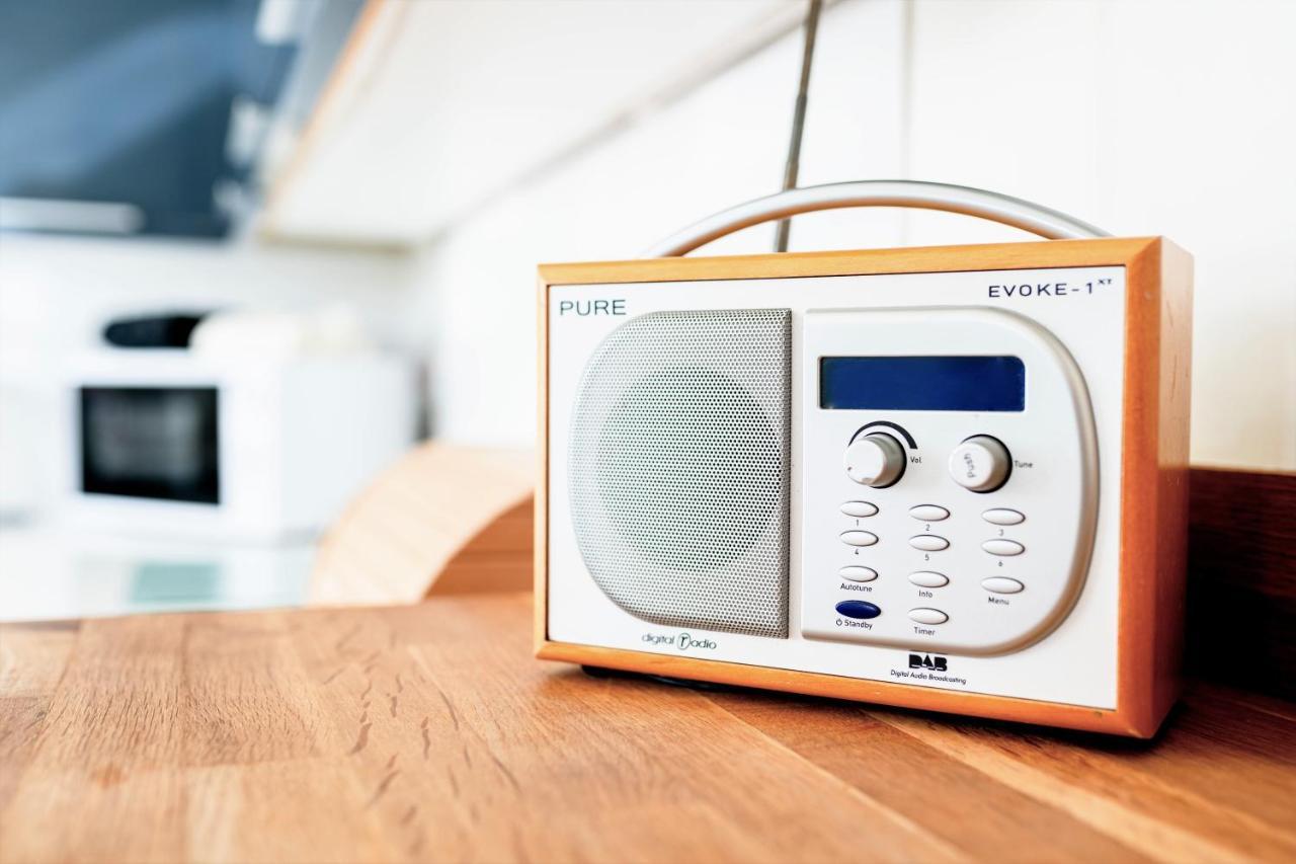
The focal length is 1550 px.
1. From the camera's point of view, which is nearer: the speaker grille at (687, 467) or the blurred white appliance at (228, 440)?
That would be the speaker grille.
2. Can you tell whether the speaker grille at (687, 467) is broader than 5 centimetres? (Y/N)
Y
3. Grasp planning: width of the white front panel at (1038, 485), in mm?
Something like 189 millimetres.
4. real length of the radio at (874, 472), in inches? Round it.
9 inches end to end.
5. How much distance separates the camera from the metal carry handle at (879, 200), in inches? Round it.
22 inches or so.
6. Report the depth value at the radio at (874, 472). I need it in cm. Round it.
Close to 52 centimetres.
